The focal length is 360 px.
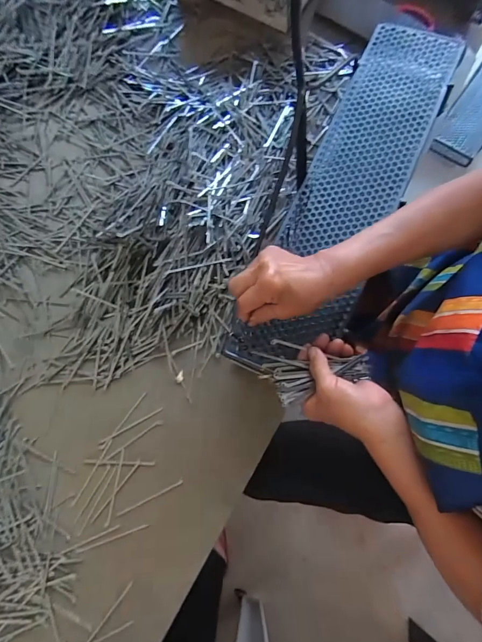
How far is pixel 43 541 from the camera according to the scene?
1.710ft

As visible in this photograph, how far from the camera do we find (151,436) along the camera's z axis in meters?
0.551

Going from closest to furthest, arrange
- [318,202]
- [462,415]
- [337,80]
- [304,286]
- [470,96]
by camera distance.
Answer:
[462,415], [304,286], [318,202], [337,80], [470,96]

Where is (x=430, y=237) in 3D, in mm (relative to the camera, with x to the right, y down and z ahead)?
(205, -90, 387)

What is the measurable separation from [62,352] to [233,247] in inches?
12.83

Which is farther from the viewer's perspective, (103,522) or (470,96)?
(470,96)

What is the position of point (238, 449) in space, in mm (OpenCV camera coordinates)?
(-5, 202, 563)

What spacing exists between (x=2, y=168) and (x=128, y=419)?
1.692 feet

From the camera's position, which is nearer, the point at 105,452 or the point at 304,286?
the point at 304,286

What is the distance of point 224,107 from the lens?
0.621m

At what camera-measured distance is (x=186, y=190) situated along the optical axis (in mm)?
592

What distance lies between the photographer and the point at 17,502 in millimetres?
536

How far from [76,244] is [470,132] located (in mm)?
1195

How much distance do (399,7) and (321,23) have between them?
0.155 metres

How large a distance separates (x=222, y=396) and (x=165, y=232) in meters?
0.282

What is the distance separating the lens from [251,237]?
0.581m

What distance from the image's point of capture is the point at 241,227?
1.884 ft

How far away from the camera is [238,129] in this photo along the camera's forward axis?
2.027 ft

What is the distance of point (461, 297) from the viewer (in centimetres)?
32.4

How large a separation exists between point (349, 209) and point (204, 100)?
35.3 centimetres

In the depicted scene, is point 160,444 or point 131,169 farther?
point 131,169

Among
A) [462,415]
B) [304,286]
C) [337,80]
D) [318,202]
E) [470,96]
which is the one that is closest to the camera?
[462,415]

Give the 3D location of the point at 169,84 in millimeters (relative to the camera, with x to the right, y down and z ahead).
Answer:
(-134, -442, 667)
